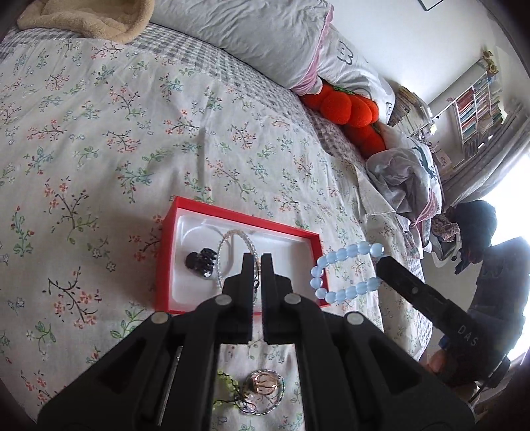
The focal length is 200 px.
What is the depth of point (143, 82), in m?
0.248
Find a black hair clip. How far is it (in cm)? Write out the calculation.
Location: (201, 262)
Edge pixels: (197, 273), (203, 248)
Apparent span = sqrt((203 - 197)^2 + (273 - 248)^2) = 26 px
True span ≈ 2.0 cm
Depth = focal length * true span / apparent span = 200 * 2.0 / 26 = 15.4 cm
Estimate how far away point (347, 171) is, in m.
0.535
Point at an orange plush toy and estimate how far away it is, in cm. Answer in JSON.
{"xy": [356, 112], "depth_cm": 65.3}
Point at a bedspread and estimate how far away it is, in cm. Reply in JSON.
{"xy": [109, 130], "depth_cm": 20.6}
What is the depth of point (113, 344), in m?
0.112
